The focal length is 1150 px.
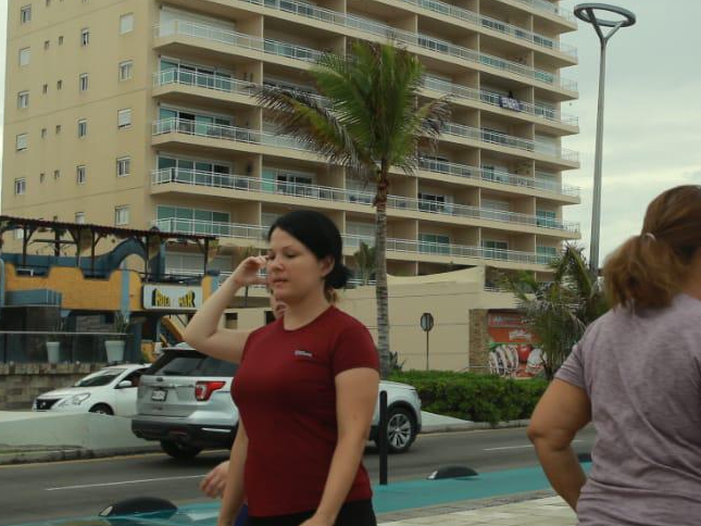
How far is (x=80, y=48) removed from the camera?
5837 centimetres

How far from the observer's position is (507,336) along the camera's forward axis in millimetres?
40771

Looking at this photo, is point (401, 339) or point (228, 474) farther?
point (401, 339)

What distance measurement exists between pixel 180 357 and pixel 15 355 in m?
13.0

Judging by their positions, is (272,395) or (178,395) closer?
(272,395)

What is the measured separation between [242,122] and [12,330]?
26708 millimetres

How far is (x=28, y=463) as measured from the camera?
692 inches

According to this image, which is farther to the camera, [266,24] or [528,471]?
[266,24]

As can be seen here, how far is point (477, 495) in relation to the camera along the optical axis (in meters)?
11.9

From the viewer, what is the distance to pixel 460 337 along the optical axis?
135ft

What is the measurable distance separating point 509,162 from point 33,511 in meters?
59.2

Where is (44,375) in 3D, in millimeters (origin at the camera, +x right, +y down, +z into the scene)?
(-7207, 2657, 28238)

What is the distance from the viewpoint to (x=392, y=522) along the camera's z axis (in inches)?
393

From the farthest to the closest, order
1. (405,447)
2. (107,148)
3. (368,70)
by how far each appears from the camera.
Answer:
(107,148) → (368,70) → (405,447)

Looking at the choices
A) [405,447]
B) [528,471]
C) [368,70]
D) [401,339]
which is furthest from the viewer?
[401,339]

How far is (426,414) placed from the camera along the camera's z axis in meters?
24.7

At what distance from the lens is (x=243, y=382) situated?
341cm

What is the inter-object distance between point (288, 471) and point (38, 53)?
61.4 metres

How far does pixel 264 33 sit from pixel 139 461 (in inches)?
1637

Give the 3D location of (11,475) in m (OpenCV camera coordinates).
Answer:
(-4.43, 2.80, 15.77)

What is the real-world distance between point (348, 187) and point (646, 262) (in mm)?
56699

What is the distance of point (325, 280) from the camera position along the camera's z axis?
3549 millimetres

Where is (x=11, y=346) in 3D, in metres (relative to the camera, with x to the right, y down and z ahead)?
(-7.85, 1.93, 27.87)
